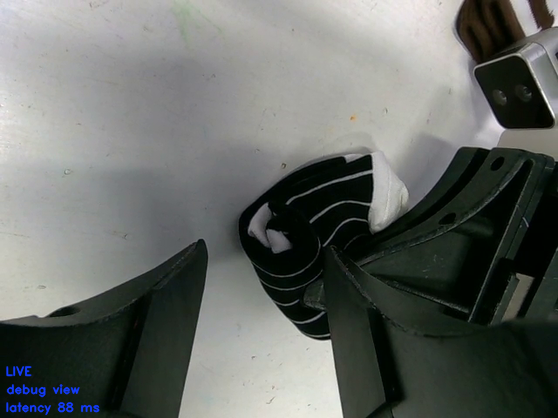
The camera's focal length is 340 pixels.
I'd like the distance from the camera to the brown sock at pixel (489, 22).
17.3 cm.
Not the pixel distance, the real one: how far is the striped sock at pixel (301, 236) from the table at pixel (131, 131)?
8.4 cm.
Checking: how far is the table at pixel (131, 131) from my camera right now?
12.4 cm.
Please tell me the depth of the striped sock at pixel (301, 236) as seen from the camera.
15.9 cm.
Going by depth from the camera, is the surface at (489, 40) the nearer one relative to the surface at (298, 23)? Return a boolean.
False
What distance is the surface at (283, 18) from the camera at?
13.3 cm.
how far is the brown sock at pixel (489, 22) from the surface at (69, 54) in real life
19.3 cm.
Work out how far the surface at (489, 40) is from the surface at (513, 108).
3.8 cm.
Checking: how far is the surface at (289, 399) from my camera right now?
26.0 cm.
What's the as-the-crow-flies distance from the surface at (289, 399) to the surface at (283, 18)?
25.4 cm.
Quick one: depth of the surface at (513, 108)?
18.1 cm.
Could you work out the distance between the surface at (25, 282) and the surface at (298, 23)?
14.7 cm.
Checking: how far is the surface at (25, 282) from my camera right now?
12.8 cm.
